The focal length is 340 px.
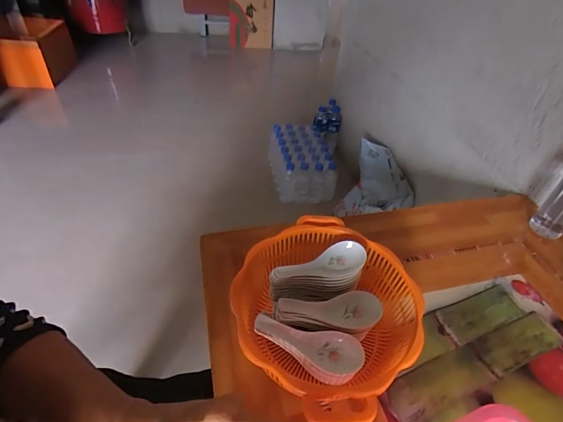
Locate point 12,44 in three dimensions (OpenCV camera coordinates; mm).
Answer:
(-1341, -838, 1811)

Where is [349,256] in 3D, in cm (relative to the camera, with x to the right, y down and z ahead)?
(8.9, 5.9, 44.4)

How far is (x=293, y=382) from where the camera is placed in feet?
1.08

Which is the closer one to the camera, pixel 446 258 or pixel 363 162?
pixel 446 258

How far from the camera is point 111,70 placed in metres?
2.53

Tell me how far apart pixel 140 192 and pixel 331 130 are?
940 millimetres

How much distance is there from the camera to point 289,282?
16.05 inches

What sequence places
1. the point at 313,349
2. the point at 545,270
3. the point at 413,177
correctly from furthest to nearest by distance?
1. the point at 413,177
2. the point at 545,270
3. the point at 313,349

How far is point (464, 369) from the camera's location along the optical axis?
424 mm

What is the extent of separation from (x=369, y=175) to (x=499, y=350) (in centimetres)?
76.4

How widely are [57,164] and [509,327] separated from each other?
191.2cm

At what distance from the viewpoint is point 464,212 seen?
652mm

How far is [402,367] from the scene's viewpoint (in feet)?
1.13

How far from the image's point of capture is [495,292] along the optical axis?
0.52 m

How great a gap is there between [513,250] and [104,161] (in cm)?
162.7

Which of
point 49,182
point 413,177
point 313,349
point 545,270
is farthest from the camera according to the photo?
point 49,182

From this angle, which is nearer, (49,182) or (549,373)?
(549,373)

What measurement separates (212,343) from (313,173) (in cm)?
96.8

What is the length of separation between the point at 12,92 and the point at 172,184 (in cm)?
105.5

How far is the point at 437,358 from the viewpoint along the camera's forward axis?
0.43 m

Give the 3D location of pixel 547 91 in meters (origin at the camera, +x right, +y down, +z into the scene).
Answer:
(0.519, -0.233, 0.632)

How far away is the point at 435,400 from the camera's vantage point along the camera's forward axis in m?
0.40
